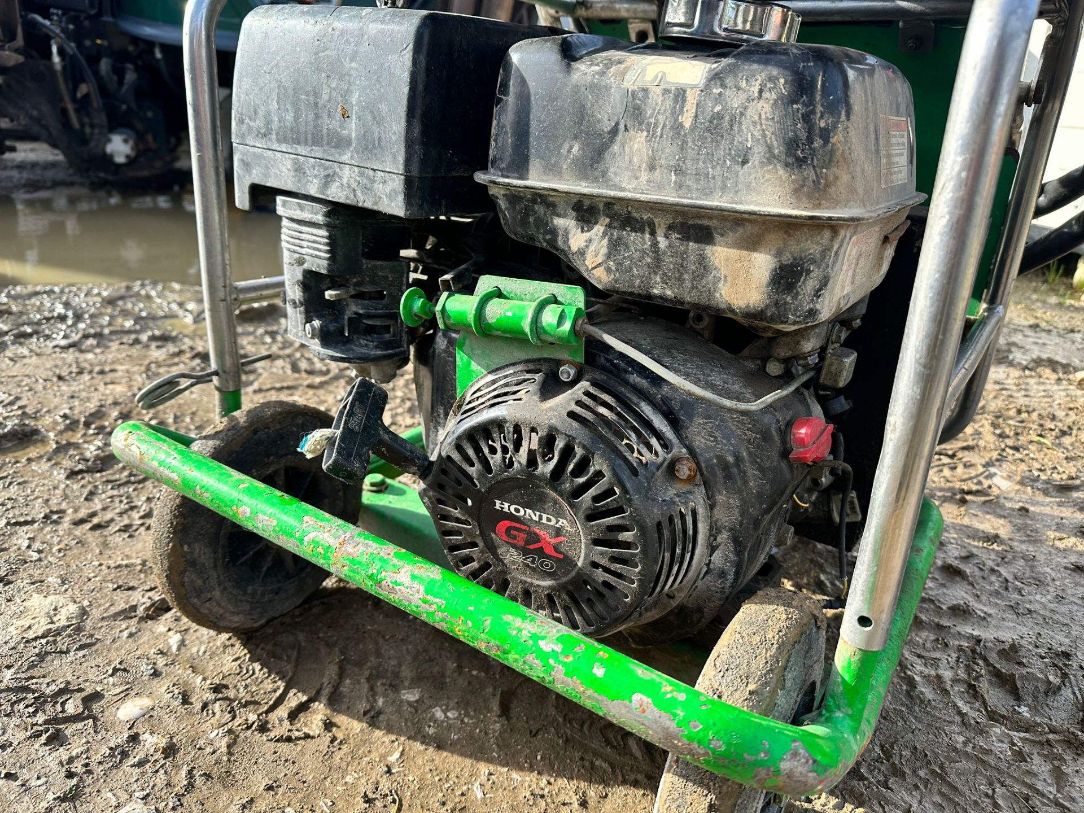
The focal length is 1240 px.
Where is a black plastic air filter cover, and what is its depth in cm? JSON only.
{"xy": [368, 105], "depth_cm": 90.2}
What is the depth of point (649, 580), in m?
0.859
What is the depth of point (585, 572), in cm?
87.8
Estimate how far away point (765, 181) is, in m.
0.780
